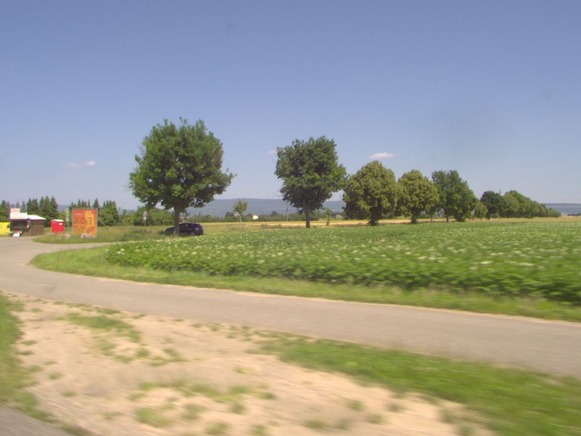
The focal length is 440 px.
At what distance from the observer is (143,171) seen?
136 ft

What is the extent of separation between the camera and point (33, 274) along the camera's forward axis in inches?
563

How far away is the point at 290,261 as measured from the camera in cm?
1225

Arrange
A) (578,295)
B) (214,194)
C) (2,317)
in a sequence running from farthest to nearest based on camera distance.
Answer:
(214,194), (578,295), (2,317)

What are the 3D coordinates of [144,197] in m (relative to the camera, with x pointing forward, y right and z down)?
(41.60, -14.18, -1.86)

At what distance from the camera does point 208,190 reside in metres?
44.0

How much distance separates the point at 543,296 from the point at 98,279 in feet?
37.8

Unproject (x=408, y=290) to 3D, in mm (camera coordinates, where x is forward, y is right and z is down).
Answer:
(10436, 2768, 1640)

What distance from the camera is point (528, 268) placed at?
10.4 metres

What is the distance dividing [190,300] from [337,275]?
390cm

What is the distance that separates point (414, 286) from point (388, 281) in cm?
65

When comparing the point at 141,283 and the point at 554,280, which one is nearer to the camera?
the point at 554,280

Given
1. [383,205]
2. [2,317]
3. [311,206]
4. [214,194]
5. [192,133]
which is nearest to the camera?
[2,317]

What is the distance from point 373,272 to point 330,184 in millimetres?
49489

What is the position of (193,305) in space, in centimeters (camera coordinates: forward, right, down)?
(850, -192, 165)

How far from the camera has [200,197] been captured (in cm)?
4612

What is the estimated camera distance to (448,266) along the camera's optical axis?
10.1 m

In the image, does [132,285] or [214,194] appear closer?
[132,285]

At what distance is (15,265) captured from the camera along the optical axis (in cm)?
1806

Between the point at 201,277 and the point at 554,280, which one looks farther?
the point at 201,277

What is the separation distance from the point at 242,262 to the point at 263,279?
188cm

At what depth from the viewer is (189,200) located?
4456cm

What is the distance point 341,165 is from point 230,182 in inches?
792
